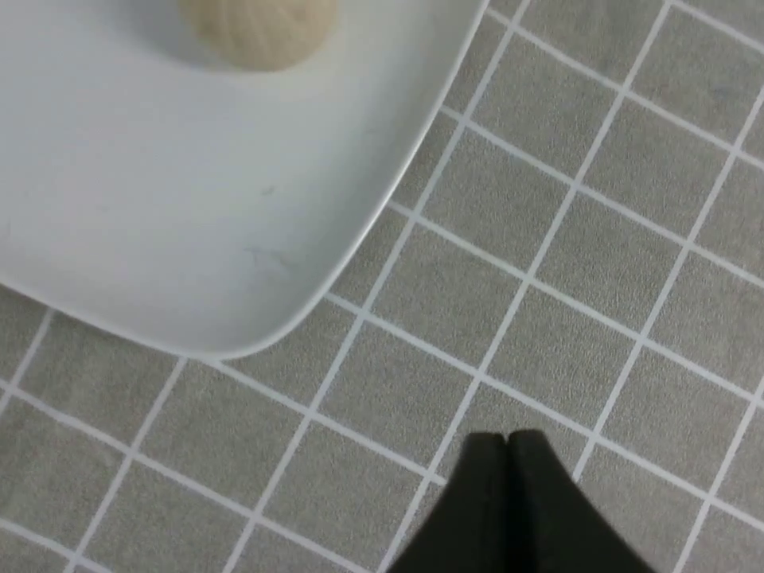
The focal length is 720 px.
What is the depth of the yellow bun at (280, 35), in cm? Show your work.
Physical size ≈ 4.1 cm
Edges: (198, 35), (326, 35)
Size in the image = 326 - 198 = 128 px
Depth = focal length × physical size / size in the image = 720 × 4.1 / 128 = 23.1 cm
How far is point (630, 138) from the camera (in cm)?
28.3
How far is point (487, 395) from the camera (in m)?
0.27
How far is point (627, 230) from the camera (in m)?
0.28
